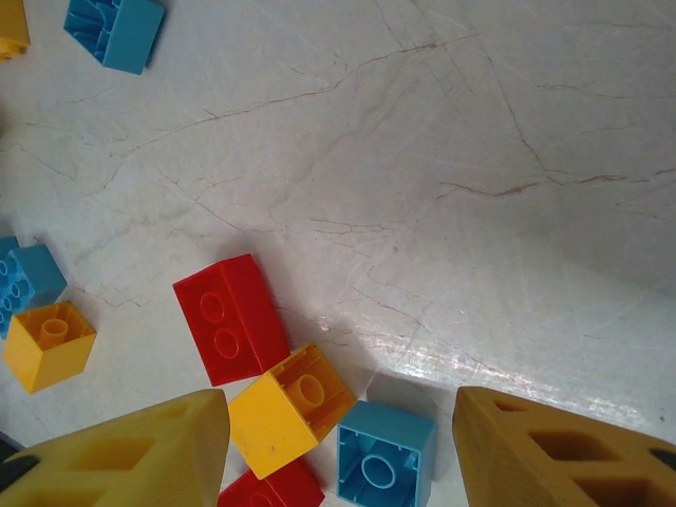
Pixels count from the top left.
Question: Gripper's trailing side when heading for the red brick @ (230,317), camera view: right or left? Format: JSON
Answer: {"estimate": "right"}

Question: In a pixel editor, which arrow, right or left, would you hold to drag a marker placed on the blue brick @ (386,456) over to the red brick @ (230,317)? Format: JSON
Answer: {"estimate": "left"}

